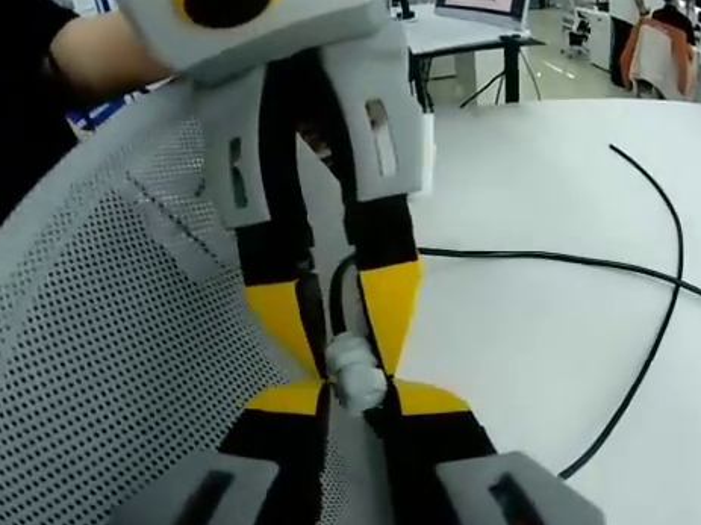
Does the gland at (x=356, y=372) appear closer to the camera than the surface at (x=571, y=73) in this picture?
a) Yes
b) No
a)
